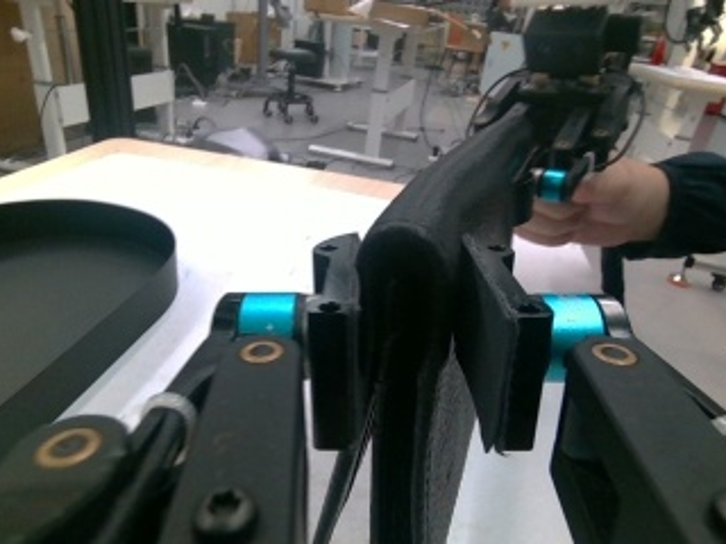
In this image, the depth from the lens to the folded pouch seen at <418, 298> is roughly 92 millimetres.
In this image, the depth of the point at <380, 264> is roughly 92 millimetres.
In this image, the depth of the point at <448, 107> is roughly 3974 millimetres.
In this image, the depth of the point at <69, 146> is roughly 2017 millimetres.
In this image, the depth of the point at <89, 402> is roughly 229 millimetres.
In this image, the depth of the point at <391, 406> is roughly 93 millimetres.
